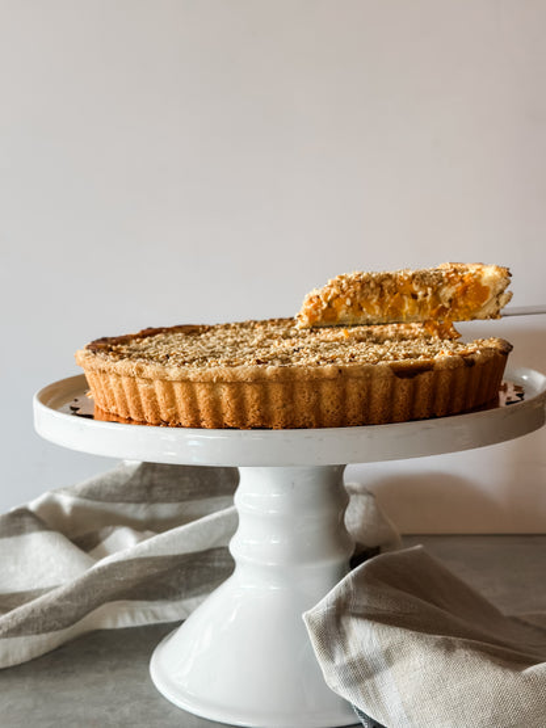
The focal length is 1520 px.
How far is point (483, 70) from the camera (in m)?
1.194
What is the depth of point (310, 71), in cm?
120.9
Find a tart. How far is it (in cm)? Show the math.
Location: (289, 374)
Endpoints: (88, 378), (502, 370)
Apparent size = √((502 - 88)² + (378 - 370)²) = 414 px
Physical size ≈ 24.3 cm
Depth = focal length × physical size / apparent size = 1520 × 24.3 / 414 = 89.2 cm
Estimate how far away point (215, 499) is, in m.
1.233
